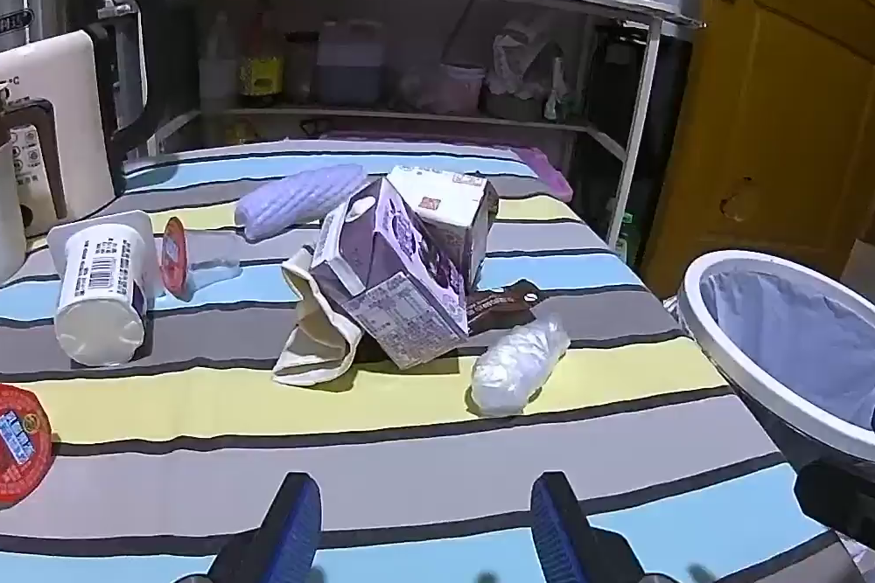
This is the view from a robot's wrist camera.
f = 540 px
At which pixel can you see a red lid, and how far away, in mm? 3,440, 153mm
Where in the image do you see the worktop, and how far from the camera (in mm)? 173,520, 167mm
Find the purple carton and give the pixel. 393,276
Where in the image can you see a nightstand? no nightstand in view
